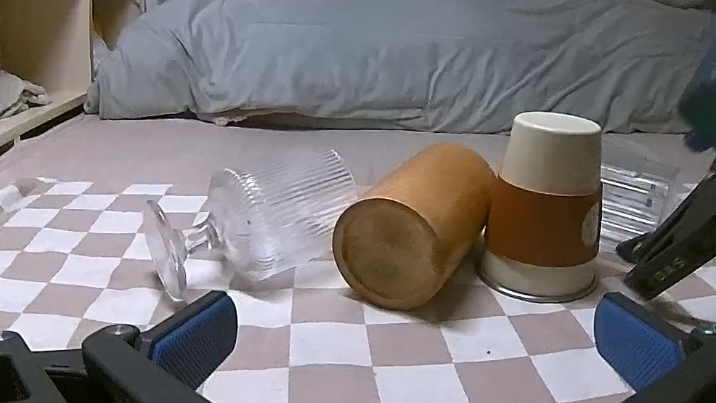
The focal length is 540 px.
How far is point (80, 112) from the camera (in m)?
0.93
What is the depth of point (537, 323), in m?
0.29
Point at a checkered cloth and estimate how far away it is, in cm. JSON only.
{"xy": [51, 261], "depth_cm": 29.3}
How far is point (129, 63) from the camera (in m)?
0.89
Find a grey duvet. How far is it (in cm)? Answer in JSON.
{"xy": [301, 38], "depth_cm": 98.6}
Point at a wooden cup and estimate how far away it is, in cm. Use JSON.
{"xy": [407, 234], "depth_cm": 28.0}
